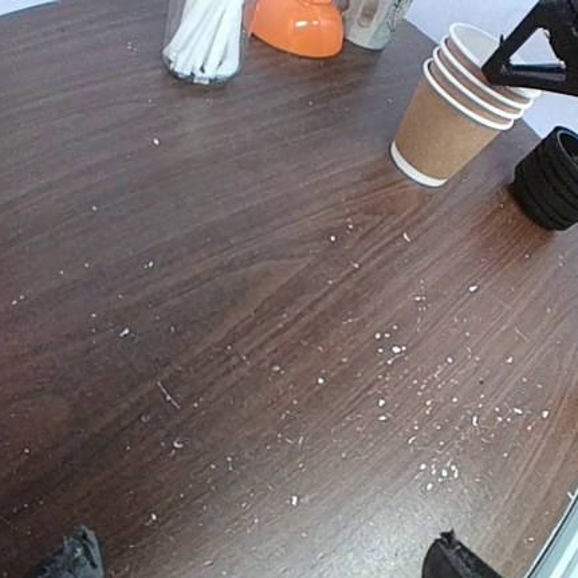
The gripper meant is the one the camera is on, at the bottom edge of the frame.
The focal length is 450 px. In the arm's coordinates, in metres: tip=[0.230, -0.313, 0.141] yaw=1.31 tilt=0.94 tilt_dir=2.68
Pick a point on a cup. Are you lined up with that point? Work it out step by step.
Cup: pixel (443, 130)
Where the gripper would land, going straight down: (196, 556)
Offset right in the picture: about 0.164 m
Offset up in the picture: about 0.294 m
Picture right, in the arm's axes = (cos(yaw), sin(yaw)) = (cos(1.31), sin(1.31)) = (0.258, 0.966)
Picture up, in the arm's axes = (-sin(yaw), cos(yaw)) = (-0.966, 0.258)
Move = offset right * picture right + offset up * picture up = 0.164 * (0.258, 0.966) + 0.294 * (-0.966, 0.258) = (-0.242, 0.234) m
Goal = tip + move = (0.230, -0.313) + (-0.242, 0.234) = (-0.012, -0.079) m
Length of the move = sqrt((-0.242)^2 + 0.234^2) = 0.337 m
Lined up (within 0.02 m)? 0.337 >= 0.02, so no
